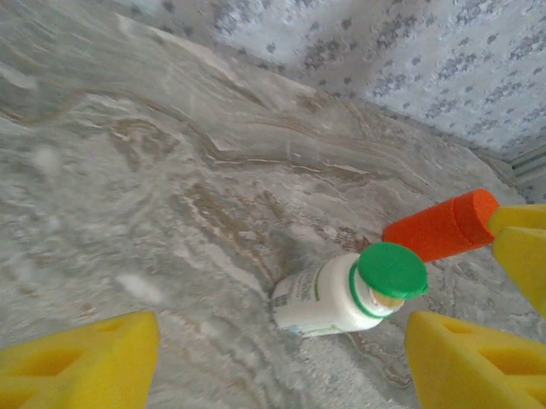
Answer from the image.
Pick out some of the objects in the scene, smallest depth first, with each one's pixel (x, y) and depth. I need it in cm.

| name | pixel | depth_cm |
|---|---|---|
| white bottle | [353, 291] | 20.5 |
| orange bottle | [456, 225] | 30.3 |

